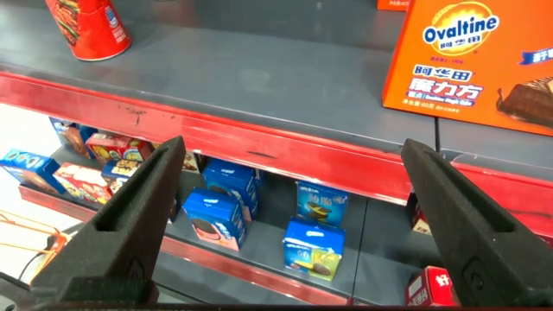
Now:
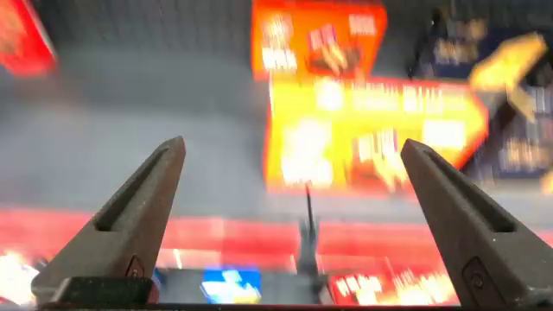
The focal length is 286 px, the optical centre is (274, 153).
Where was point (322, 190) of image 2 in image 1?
[457, 123]
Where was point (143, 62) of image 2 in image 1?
out of view
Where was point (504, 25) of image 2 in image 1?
out of view
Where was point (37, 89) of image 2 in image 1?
[173, 12]
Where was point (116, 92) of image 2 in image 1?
[236, 17]
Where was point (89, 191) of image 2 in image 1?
[202, 90]
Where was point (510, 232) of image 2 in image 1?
on the gripper
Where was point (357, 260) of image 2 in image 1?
hidden
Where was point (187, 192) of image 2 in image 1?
[294, 103]
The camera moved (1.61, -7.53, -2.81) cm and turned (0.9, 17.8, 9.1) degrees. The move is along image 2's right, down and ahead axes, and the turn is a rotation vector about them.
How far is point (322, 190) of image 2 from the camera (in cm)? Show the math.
Match in image 1: (457, 123)
Lens distortion: small
Corrected for the turn = (457, 123) rotated by (-0.9, -17.8, -9.1) degrees = (344, 113)
Parallax in y = 113 − 190 = -77 px
Pixels from centre = 113 − 153 = -40 px
Depth = (focal length × move down − pixels from centre × move ahead) / parallax = (286 × (-7.53) − (-40) × (-2.81)) / (-77) = (-2153.58 − 112.4) / (-77) = -2265.98 / (-77) = 29.4 cm
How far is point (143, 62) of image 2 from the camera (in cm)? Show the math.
Match in image 1: out of view, so can't triangulate
Depth by eye ≈ 41.5 cm
